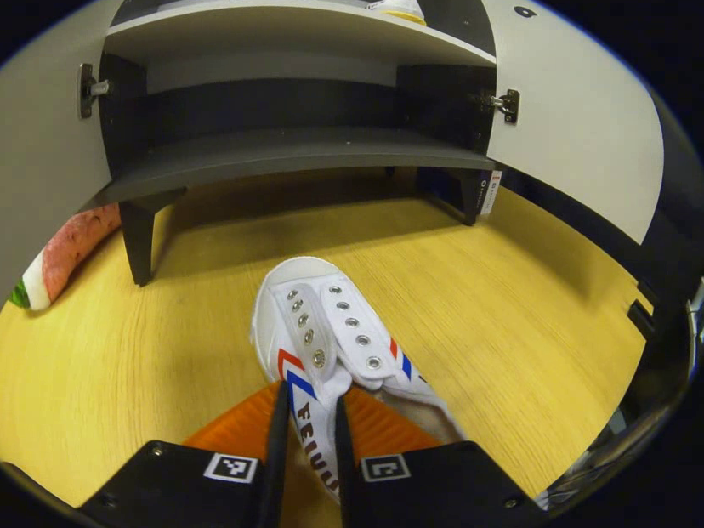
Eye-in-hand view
Give me the depth of the white shoe at (335, 344). (in millimetres) No need to be exact.
137
Distance of the shoe cabinet at (294, 89) from the lens? (in millimetres) No need to be exact.
355
Is the wooden floor at (175, 336) less than 400 millimetres out from the lens? Answer yes or no.
Yes
How far from the camera would you say the spot at (410, 185) is? (in millimetres) No need to be exact.
500
Can you measure the white shoe at (335, 344) to the spot at (411, 246)? (in millimetres) No need to be exact.
219
what depth is the spot at (199, 110) at
(in millimetres) No need to be exact.
314
